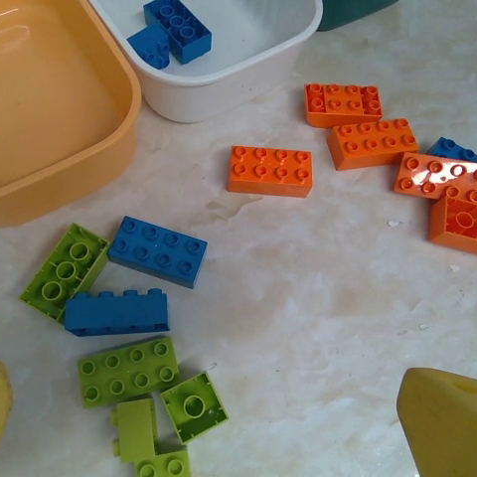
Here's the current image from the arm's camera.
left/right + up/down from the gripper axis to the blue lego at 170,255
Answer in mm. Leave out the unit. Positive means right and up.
-24, -56

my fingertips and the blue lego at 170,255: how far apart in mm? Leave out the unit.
182

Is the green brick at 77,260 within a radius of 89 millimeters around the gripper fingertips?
no

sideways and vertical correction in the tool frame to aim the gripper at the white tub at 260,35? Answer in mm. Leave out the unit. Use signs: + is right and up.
53, 86

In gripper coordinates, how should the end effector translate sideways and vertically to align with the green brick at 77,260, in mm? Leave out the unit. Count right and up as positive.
-89, -58

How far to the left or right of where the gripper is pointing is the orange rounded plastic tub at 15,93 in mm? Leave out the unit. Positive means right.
-168

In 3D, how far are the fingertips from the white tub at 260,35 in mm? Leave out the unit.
366

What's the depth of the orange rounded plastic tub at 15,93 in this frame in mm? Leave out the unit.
342

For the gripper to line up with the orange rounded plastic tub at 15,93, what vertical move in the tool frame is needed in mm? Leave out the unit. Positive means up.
39

